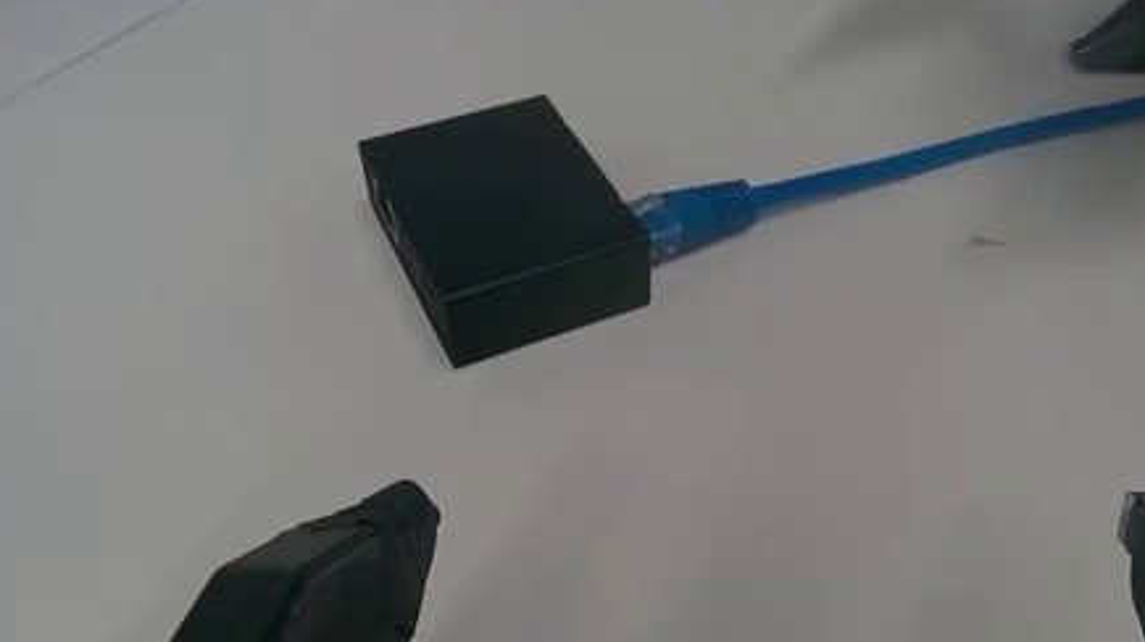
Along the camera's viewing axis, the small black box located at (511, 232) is 20.7 centimeters out.
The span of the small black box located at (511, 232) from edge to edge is 4.5 centimeters.
